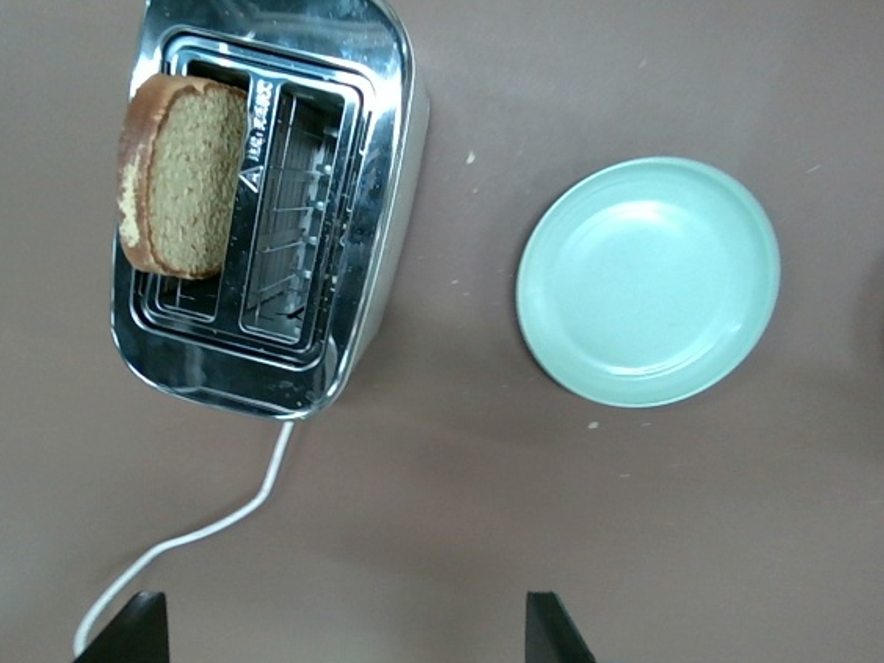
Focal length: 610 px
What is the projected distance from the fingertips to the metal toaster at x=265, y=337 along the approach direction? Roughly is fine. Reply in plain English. About 20 cm along the axis.
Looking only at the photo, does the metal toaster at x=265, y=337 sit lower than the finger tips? No.
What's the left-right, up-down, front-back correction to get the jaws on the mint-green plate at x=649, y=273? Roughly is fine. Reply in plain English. It needs 22 cm right, 12 cm up and 35 cm forward.
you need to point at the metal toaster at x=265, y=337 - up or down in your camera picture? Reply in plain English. It has to go up to point at the metal toaster at x=265, y=337.
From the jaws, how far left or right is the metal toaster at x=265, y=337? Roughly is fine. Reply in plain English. 6 cm left or so.
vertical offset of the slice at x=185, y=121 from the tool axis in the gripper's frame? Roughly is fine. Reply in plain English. Roughly 18 cm up.
